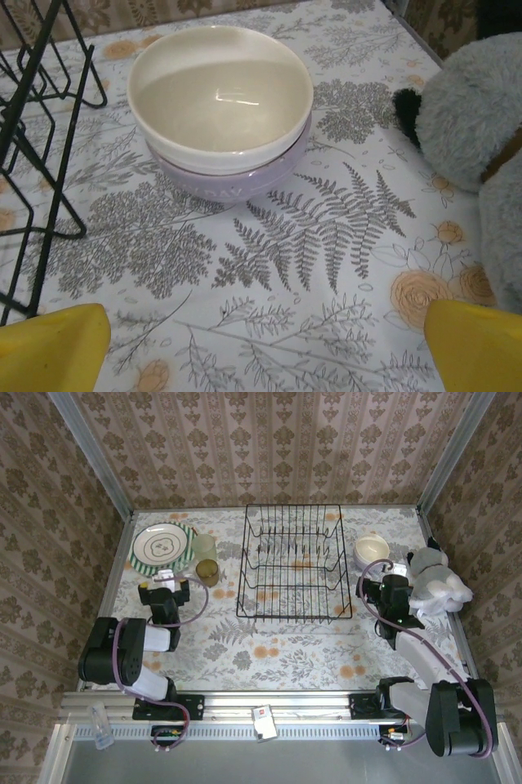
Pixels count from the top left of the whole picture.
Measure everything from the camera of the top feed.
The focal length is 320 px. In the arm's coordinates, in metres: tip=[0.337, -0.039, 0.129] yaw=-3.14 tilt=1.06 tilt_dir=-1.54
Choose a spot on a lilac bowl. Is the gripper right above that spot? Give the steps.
Lilac bowl: at (236, 180)
Spot straight below the gripper: (277, 369)
Offset right in the picture ≈ -0.019 m
Offset up in the picture ≈ 0.093 m
Picture right, in the arm's axes = (cos(yaw), sin(yaw)) = (cos(-3.14), sin(-3.14)) = (-1.000, -0.002)
Picture up, in the arm's axes = (-sin(yaw), cos(yaw)) = (0.002, -1.000)
Move = offset right · picture right + offset up · picture up = -0.019 · (-1.000, -0.002) + 0.093 · (0.002, -1.000) = (0.019, -0.093) m
Goal = tip + move = (0.337, -0.039) + (0.019, -0.093) = (0.356, -0.132) m
Distance to move = √(0.019² + (-0.093)²) = 0.095 m
Lined up (within 0.02 m)? 0.095 ≥ 0.02, so no
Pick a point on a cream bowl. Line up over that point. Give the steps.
Cream bowl: at (217, 95)
Spot straight below the gripper: (277, 369)
Offset right in the picture ≈ -0.037 m
Offset up in the picture ≈ 0.179 m
Picture right, in the arm's axes = (cos(yaw), sin(yaw)) = (cos(-3.14), sin(-3.14)) = (-1.000, -0.002)
Picture up, in the arm's axes = (-sin(yaw), cos(yaw)) = (0.002, -1.000)
Move = offset right · picture right + offset up · picture up = -0.037 · (-1.000, -0.002) + 0.179 · (0.002, -1.000) = (0.037, -0.179) m
Goal = tip + move = (0.337, -0.039) + (0.037, -0.179) = (0.374, -0.218) m
Distance to move = √(0.037² + (-0.179)²) = 0.183 m
Lined up before moving (within 0.02 m)? 0.183 ≥ 0.02, so no
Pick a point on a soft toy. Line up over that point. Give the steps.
Soft toy: at (481, 113)
Spot straight below the gripper: (277, 369)
Offset right in the picture ≈ 0.136 m
Offset up in the picture ≈ 0.131 m
Picture right, in the arm's axes = (cos(yaw), sin(yaw)) = (cos(-3.14), sin(-3.14)) = (-1.000, -0.002)
Picture up, in the arm's axes = (-sin(yaw), cos(yaw)) = (0.002, -1.000)
Move = offset right · picture right + offset up · picture up = 0.136 · (-1.000, -0.002) + 0.131 · (0.002, -1.000) = (-0.136, -0.131) m
Goal = tip + move = (0.337, -0.039) + (-0.136, -0.131) = (0.201, -0.170) m
Distance to move = √((-0.136)² + (-0.131)²) = 0.189 m
Lined up before moving (within 0.02 m)? 0.189 ≥ 0.02, so no
